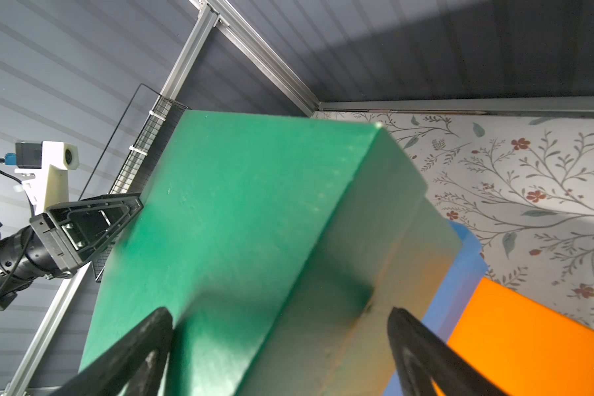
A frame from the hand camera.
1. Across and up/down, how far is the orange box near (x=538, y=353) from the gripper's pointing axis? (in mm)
Move 196 mm to the right and 91 mm down.
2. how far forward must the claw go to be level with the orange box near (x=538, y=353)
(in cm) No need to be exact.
Looks like 4 cm.
